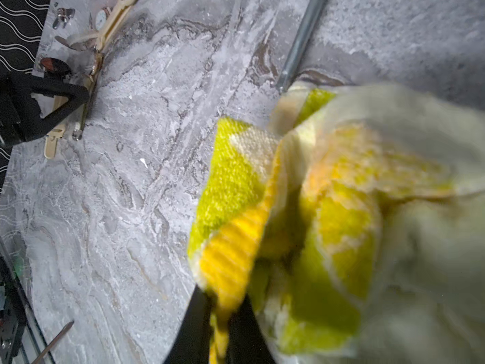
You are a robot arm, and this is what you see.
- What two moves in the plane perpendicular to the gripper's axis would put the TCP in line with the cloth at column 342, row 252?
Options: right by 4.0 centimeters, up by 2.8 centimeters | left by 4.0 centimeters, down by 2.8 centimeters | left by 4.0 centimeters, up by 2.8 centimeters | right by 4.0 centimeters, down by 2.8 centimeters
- right by 4.0 centimeters, up by 2.8 centimeters
